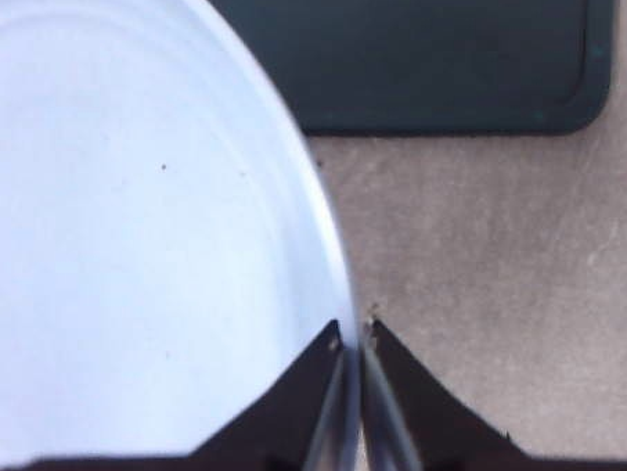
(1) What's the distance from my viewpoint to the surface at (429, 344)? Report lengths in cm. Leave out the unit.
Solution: 29.8
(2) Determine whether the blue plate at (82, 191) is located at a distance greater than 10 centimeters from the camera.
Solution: Yes.
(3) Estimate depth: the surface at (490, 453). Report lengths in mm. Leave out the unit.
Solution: 79
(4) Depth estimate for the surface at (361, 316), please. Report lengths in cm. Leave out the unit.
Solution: 31.4
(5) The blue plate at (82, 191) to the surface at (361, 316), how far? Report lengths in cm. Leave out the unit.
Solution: 17.2
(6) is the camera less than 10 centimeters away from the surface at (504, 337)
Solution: No.
